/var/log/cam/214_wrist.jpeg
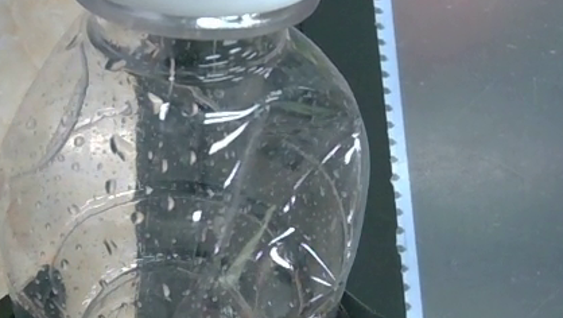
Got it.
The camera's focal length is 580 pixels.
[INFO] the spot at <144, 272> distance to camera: 0.082 m.
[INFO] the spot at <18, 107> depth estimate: 0.284 m.
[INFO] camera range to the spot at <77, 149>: 0.084 m.
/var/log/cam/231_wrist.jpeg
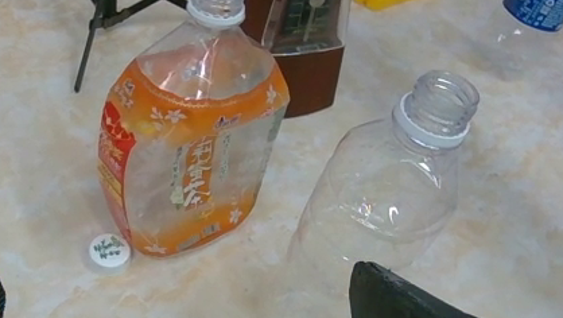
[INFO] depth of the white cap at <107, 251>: 0.390 m.
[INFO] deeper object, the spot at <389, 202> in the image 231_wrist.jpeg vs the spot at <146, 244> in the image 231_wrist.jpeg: The spot at <146, 244> in the image 231_wrist.jpeg.
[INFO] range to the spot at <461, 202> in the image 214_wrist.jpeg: 0.384 m.
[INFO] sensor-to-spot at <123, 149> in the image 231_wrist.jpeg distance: 0.333 m.
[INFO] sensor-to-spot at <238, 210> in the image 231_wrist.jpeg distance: 0.429 m.
